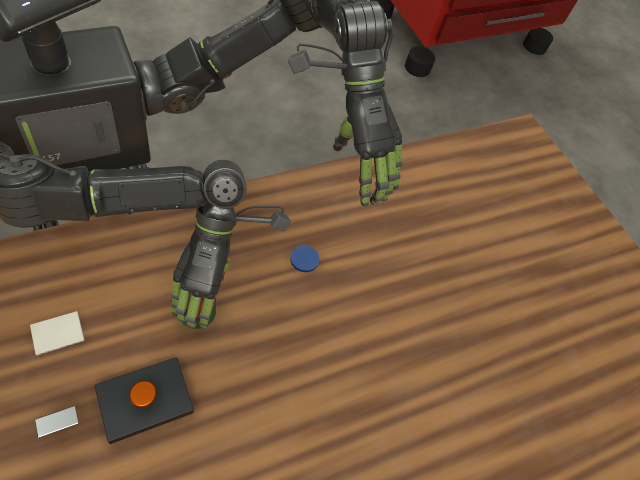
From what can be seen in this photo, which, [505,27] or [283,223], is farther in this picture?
[505,27]

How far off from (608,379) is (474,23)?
203.8 centimetres

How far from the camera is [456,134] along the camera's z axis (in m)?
1.409

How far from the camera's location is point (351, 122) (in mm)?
814

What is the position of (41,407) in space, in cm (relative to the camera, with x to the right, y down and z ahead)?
(-45.9, 27.6, 90.0)

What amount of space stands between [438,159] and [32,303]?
944 millimetres

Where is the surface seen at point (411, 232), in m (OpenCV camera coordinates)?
(0.204, -0.017, 1.216)

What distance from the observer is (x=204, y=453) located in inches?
35.54

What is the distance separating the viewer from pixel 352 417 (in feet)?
3.196

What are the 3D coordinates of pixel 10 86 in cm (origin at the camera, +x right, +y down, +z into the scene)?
(-53.5, -26.5, 94.5)

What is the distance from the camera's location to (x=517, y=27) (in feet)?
9.184

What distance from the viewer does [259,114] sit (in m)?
2.505

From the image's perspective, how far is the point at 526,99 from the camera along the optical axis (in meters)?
2.875

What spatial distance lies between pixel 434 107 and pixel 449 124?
124 mm

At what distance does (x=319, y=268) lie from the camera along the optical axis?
112.8cm

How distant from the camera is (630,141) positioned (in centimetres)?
282.9

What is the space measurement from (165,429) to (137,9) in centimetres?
245.5

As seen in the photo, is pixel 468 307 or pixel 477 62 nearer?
pixel 468 307

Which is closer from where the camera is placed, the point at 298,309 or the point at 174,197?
the point at 174,197

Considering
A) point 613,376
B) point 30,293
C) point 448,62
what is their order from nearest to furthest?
point 30,293
point 613,376
point 448,62

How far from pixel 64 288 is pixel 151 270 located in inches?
6.20

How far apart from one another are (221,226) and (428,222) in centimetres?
55.6

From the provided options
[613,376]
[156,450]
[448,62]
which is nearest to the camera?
[156,450]
